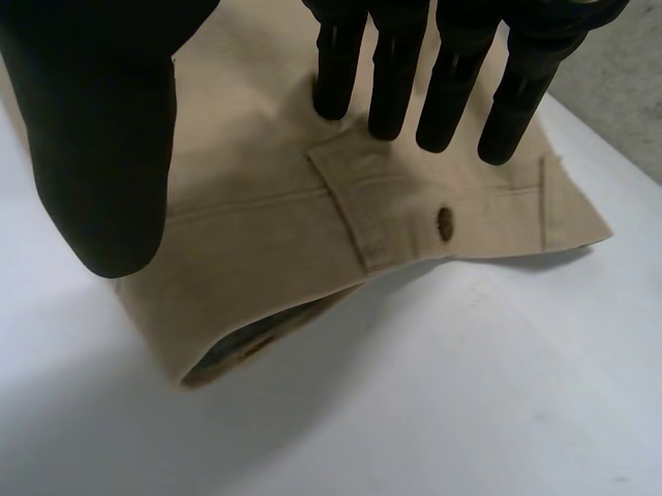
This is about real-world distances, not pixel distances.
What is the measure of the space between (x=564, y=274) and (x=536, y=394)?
11.8 centimetres

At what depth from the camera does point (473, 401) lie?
0.173m

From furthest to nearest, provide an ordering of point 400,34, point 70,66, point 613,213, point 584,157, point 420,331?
1. point 584,157
2. point 613,213
3. point 420,331
4. point 400,34
5. point 70,66

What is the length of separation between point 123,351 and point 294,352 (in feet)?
0.189

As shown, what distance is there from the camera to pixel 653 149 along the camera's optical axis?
592mm

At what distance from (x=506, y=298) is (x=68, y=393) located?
0.690 ft

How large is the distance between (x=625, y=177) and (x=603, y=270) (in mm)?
301

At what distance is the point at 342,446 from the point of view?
136 mm

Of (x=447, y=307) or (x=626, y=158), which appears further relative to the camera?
(x=626, y=158)

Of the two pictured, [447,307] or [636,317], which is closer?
[447,307]

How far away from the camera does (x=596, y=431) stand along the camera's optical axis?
0.194 metres

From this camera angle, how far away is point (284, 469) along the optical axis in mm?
124

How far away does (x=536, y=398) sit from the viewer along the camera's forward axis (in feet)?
0.625

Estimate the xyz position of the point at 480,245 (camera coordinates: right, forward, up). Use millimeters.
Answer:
(89, 237, 0)

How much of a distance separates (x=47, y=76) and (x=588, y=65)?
2.489 feet

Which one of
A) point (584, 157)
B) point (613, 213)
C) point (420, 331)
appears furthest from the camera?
point (584, 157)

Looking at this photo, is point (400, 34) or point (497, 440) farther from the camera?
point (497, 440)

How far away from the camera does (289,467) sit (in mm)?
125

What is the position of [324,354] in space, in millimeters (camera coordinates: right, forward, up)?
(-1, 157, -42)

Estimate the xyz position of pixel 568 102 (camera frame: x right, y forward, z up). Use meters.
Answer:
(0.388, 0.651, 0.229)

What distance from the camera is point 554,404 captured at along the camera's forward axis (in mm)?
193

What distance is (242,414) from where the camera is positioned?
129mm

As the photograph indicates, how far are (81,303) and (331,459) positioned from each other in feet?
0.312
